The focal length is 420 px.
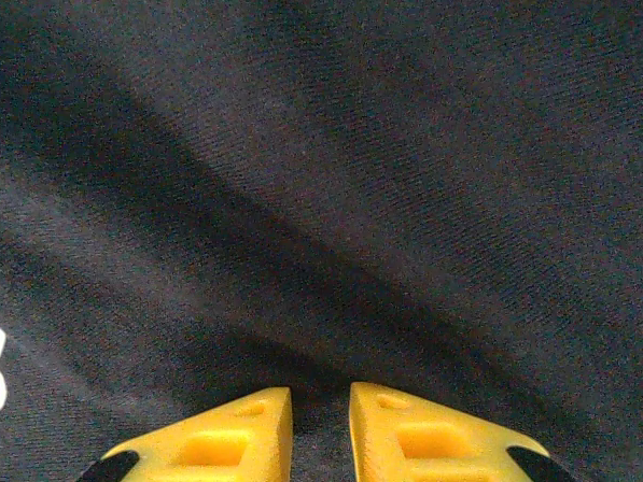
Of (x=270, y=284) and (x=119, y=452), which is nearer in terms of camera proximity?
(x=119, y=452)

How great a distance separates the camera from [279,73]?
7.1 centimetres

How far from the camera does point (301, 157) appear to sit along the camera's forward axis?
0.250ft

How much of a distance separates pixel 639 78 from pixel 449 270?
0.145 feet

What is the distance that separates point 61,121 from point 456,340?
8.8 centimetres

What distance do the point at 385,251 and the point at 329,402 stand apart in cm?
3.6

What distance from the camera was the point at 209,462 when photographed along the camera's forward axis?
0.07m

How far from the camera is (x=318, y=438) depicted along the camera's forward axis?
93 mm

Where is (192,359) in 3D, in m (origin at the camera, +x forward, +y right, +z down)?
(0.087, -0.027, 0.025)

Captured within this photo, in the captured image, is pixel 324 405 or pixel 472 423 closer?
pixel 472 423

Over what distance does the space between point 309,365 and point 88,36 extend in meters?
0.07

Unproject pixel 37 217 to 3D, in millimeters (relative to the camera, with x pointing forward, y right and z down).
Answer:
(78, -53, -4)

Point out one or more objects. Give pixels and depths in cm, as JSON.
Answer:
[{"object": "black cloth", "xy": [348, 149], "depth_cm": 7.6}]

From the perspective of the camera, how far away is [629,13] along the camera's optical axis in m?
0.07

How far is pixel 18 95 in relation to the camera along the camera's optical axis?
7.5 cm

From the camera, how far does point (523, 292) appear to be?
3.24 inches

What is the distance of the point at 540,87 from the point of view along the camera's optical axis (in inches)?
2.74

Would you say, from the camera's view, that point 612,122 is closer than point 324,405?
Yes
